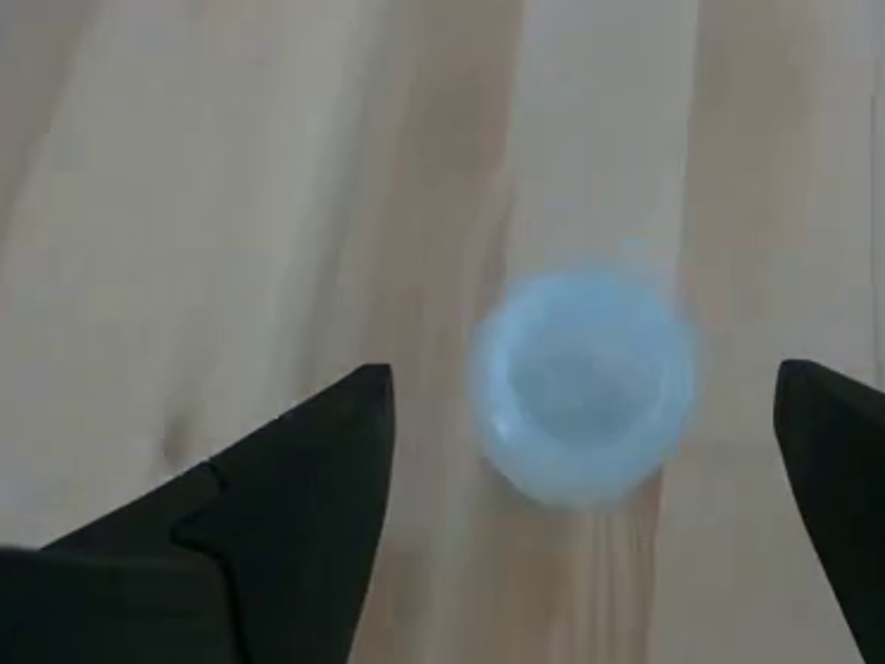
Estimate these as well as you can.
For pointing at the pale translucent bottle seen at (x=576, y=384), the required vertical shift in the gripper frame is down.
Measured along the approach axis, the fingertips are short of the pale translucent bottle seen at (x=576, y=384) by 5.0 cm.
